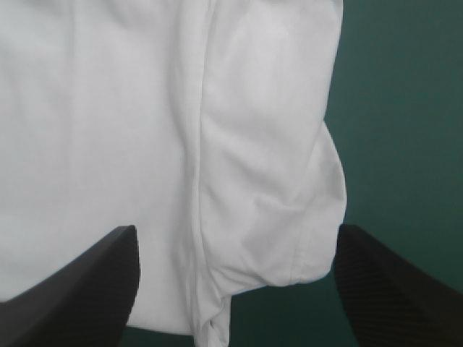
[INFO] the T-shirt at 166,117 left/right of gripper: left
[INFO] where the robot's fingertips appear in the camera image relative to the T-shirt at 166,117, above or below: below
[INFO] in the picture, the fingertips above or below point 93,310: above
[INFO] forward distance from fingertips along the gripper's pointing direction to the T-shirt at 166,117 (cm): 13
